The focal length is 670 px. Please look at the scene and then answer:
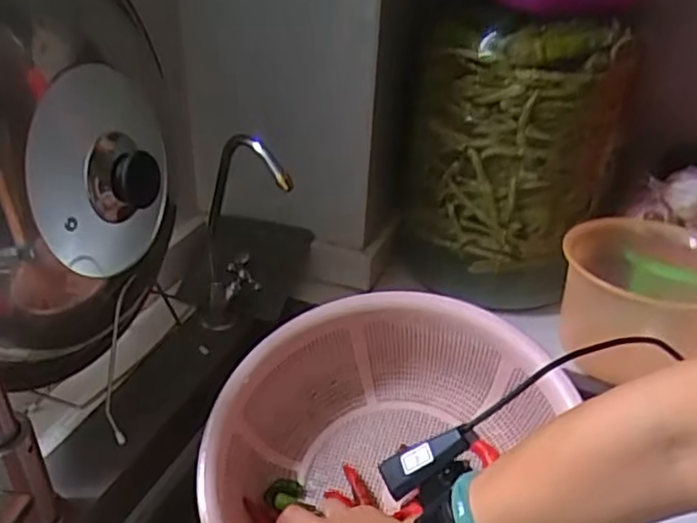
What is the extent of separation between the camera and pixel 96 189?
488mm

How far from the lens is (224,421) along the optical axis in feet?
1.85

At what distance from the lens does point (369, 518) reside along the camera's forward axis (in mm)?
521

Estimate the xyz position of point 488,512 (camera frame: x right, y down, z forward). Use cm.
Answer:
(8.5, 15.3, 39.8)

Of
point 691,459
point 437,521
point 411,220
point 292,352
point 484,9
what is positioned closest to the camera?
point 691,459

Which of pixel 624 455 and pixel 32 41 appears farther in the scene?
pixel 32 41

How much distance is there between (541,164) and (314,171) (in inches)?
18.76

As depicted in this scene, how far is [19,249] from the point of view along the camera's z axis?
50.5cm

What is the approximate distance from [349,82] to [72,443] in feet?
2.10

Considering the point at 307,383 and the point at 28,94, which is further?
the point at 307,383

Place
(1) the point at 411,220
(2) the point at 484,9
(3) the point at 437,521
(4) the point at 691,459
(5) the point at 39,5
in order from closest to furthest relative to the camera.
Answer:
1. (4) the point at 691,459
2. (3) the point at 437,521
3. (5) the point at 39,5
4. (2) the point at 484,9
5. (1) the point at 411,220

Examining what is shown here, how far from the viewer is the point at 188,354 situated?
0.64m

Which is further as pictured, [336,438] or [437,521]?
[336,438]

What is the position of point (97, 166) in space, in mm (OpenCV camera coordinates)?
(-186, -68, 499)

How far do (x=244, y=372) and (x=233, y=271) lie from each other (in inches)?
5.84

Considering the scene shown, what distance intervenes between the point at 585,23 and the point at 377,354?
0.34 metres

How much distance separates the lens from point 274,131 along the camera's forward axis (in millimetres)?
993

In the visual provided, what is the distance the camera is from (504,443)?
0.62 m

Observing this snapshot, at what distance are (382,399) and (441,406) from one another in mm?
59

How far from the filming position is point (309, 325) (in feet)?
2.00

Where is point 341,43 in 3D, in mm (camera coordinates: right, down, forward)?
(-12, -276, 911)

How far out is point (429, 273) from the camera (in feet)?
2.58

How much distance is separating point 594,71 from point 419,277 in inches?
11.53
